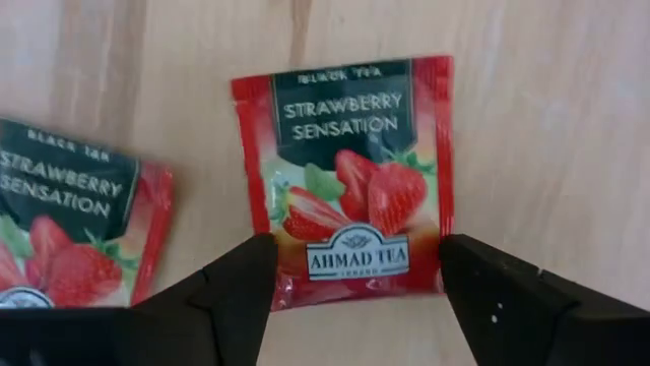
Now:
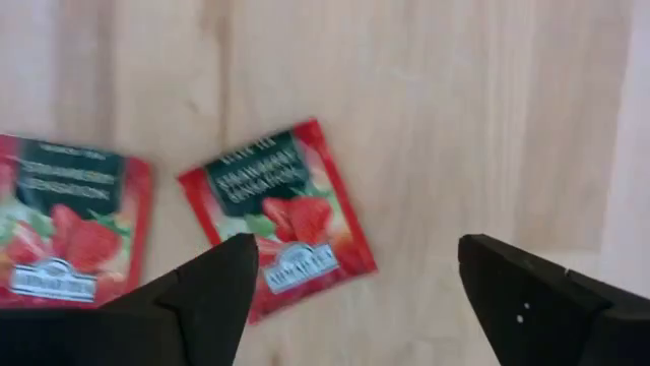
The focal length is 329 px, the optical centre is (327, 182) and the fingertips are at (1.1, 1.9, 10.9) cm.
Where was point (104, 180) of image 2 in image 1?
[105, 190]
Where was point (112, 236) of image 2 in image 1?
[109, 266]
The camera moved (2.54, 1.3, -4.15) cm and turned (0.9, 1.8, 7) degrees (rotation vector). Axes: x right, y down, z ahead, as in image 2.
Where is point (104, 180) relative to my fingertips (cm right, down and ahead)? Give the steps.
Same point in image 1: (105, 190)
Lens distortion: small
With the camera's turn undone = (105, 190) rotated by (-0.9, -1.8, -7) degrees = (92, 224)
Shift in y = 224 - 180 = 44 px
Pixels from centre = 224 - 182 = 42 px
Depth = (focal length * move down - pixels from centre * move ahead) / shift = (329 * 1.3 - 42 * (-4.15)) / 44 = (427.7 - (-174.3)) / 44 = 602 / 44 = 13.7 cm
Right of the camera = (x - centre x) * depth / focal length = (104 - 327) * 13.7 / 329 = -9.3 cm
Down from the camera = (y - centre y) * depth / focal length = (180 - 182) * 13.7 / 329 = -0.1 cm
From the fingertips = (right, down, depth) - fingertips = (-9.3, -0.1, 13.7) - (1.1, 1.9, 10.9) = (-10.4, -2.0, 2.8) cm
Is that point where the fingertips would close? no
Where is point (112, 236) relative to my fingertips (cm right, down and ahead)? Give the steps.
Same point in image 1: (109, 266)
Lens distortion: small
With the camera's turn undone = (109, 266) rotated by (-0.9, -1.8, -7) degrees = (105, 301)
Shift in y = 301 - 236 = 65 px
Pixels from centre = 301 - 182 = 119 px
Depth = (focal length * move down - pixels from centre * move ahead) / shift = (329 * 1.3 - 119 * (-4.15)) / 65 = (427.7 - (-493.85)) / 65 = 921.55 / 65 = 14.2 cm
Right of the camera = (x - centre x) * depth / focal length = (112 - 327) * 14.2 / 329 = -9.3 cm
Down from the camera = (y - centre y) * depth / focal length = (236 - 182) * 14.2 / 329 = 2.3 cm
From the fingertips = (right, down, depth) - fingertips = (-9.3, 2.3, 14.2) - (1.1, 1.9, 10.9) = (-10.4, 0.4, 3.3) cm
Is that point where the fingertips would close? no
